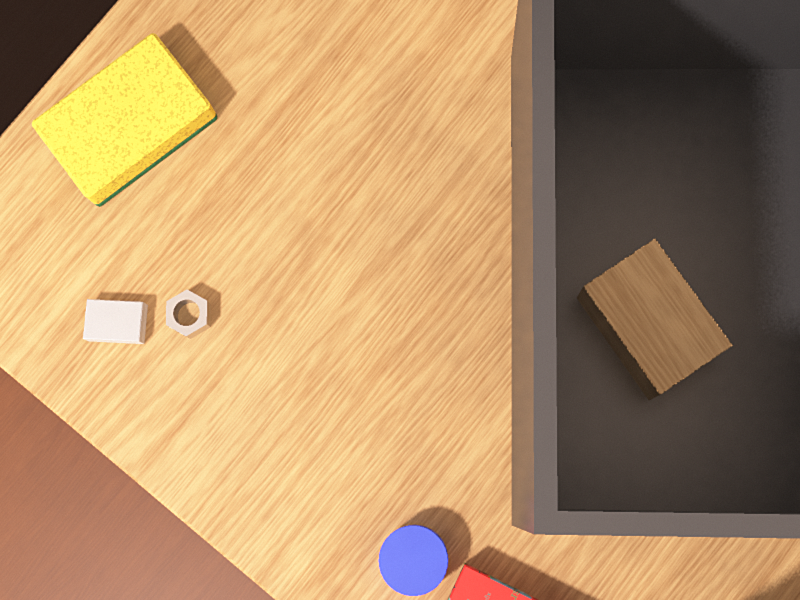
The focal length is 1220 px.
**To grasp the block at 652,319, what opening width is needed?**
0.059 m

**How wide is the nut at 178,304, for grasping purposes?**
0.032 m

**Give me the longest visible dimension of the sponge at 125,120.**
0.097 m

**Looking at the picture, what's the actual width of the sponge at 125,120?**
0.067 m

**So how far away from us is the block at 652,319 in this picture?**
0.717 m

